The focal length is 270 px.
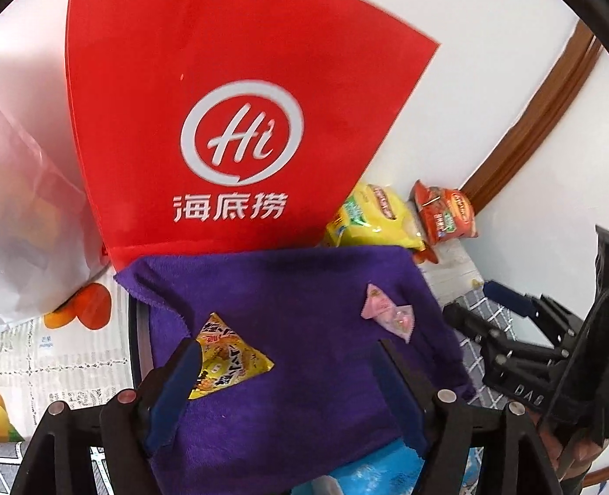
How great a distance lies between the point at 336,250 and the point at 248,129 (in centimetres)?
18.1

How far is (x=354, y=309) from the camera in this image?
0.979ft

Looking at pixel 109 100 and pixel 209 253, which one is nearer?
pixel 109 100

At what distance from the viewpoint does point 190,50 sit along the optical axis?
106mm

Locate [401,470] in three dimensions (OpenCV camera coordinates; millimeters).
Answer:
(81, 172, 147)

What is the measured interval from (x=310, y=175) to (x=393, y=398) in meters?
0.181

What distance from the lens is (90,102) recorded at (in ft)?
0.326

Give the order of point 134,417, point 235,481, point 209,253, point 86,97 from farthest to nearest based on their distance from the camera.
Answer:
1. point 209,253
2. point 235,481
3. point 86,97
4. point 134,417

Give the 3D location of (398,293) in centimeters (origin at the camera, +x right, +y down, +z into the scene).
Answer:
(12.5, 5.9, 33.6)

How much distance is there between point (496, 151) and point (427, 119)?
27.2 centimetres

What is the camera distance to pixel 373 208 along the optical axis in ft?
1.206

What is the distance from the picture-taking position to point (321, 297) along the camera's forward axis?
11.60 inches

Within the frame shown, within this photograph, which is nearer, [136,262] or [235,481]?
[235,481]

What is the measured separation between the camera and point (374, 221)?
35.7cm

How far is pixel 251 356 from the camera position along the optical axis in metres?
0.202

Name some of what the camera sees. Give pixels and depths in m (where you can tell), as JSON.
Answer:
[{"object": "small yellow snack packet", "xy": [227, 360]}, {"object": "purple cloth", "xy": [304, 299], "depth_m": 0.286}]

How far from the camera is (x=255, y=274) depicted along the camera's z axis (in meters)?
0.272

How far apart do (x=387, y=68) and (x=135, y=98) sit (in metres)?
0.159
